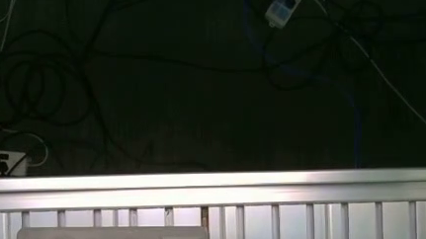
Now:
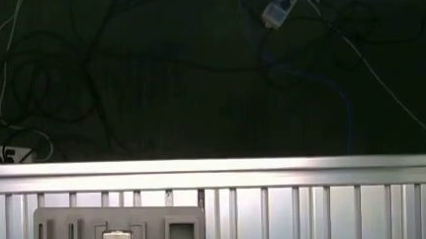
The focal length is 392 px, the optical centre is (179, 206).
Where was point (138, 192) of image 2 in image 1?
[135, 209]
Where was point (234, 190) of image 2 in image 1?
[242, 207]
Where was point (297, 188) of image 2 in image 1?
[311, 205]
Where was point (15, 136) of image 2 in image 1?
[8, 140]
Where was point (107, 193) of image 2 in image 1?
[99, 211]
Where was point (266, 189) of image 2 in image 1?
[277, 206]
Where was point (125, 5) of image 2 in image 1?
[123, 3]
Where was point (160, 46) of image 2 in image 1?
[160, 46]
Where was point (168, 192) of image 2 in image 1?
[168, 209]
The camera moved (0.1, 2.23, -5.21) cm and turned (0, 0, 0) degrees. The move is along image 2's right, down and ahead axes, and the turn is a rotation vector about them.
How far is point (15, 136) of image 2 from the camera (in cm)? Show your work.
Same point in image 1: (8, 140)
Lens distortion: small
With the camera's turn undone = (8, 140) rotated by (0, 0, 0) degrees = (8, 140)
Parallax in x = 8 - 15 = -7 px, too small to triangulate
Depth ≈ 131.9 cm
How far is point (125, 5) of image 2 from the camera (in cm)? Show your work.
Same point in image 1: (123, 3)
Lens distortion: small
With the camera's turn undone = (123, 3) rotated by (0, 0, 0) degrees = (123, 3)
Parallax in x = 123 - 125 = -2 px, too small to triangulate
Depth ≈ 131.8 cm
